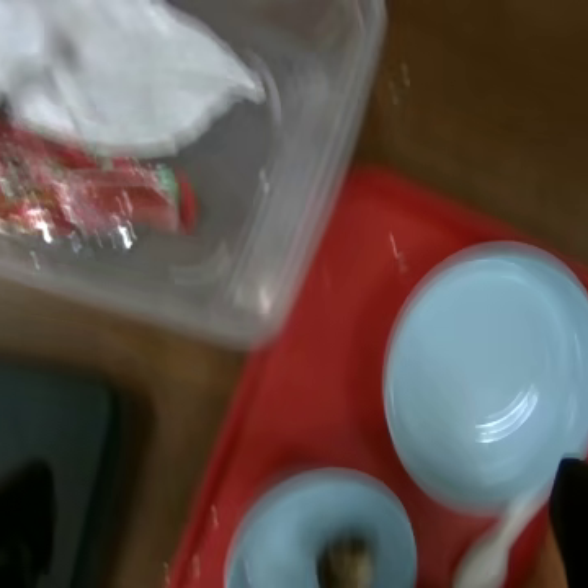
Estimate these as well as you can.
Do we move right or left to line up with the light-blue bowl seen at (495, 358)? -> Right
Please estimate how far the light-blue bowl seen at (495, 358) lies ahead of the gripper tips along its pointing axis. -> About 260 millimetres
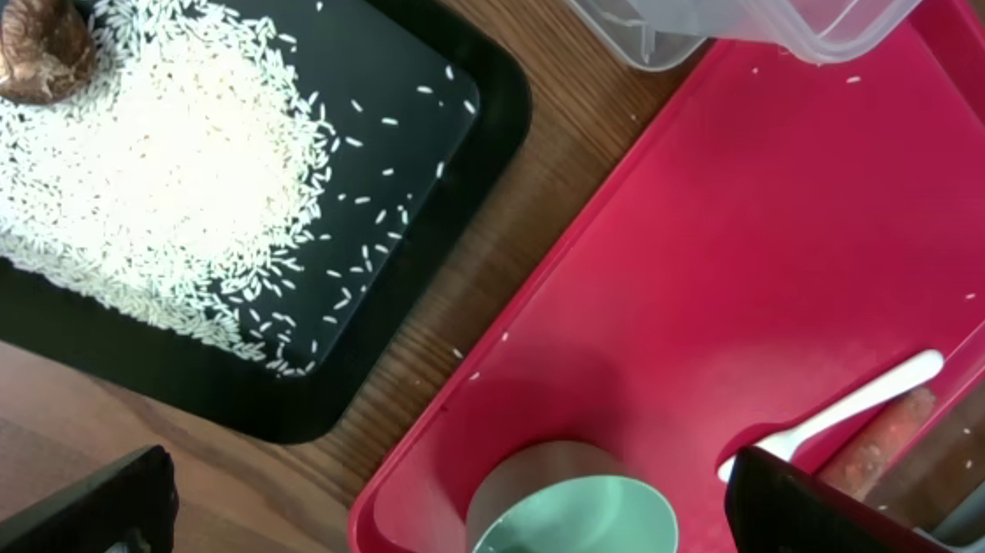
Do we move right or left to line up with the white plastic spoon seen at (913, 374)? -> Right
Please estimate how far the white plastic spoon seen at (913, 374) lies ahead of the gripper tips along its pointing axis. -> About 222 millimetres
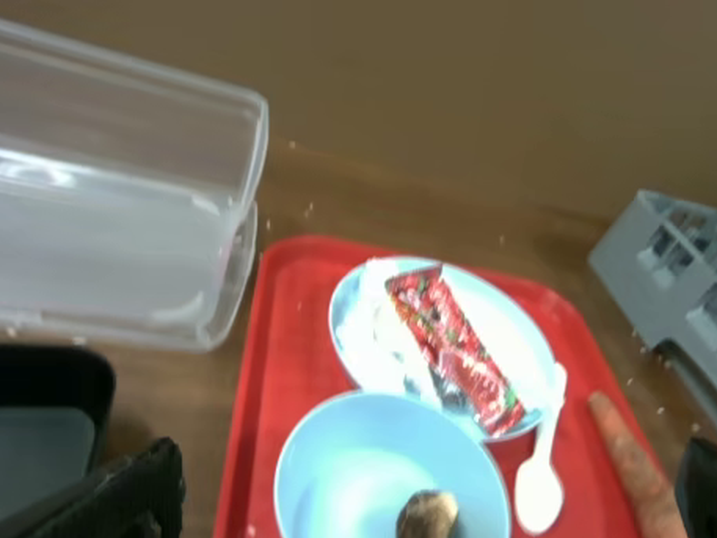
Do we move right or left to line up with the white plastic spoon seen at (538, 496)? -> Right
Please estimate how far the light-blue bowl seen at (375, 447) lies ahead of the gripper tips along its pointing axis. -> About 160 millimetres
